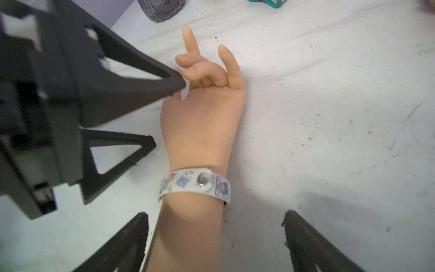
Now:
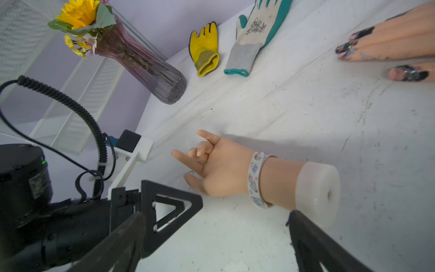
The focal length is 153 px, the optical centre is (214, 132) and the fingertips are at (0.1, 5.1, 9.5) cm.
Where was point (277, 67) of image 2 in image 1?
[324, 4]
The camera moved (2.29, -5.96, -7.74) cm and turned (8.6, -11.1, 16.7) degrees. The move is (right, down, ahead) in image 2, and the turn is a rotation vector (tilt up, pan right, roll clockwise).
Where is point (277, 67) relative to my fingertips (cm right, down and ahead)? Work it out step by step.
Same point in image 1: (324, 4)
Lens distortion: small
Corrected for the turn = (324, 4) rotated by (-8.6, 11.1, -16.7) degrees = (315, -5)
Parallax in y = -5 - 67 = -72 px
Pixels from centre = -5 - 132 = -137 px
Depth = (focal length × move down - pixels from centre × move ahead) / parallax = (153 × (-5.96) - (-137) × (-7.74)) / (-72) = (-911.88 - 1060.38) / (-72) = -1972.26 / (-72) = 27.4 cm
Right of the camera ≈ 11.2 cm
Down from the camera ≈ -11.0 cm
From the fingertips = (right, down, depth) - fingertips = (11.2, -11.0, 27.4) - (0.1, 5.1, 9.5) = (11.1, -16.1, 17.9) cm
Is that point where the fingertips would close? no
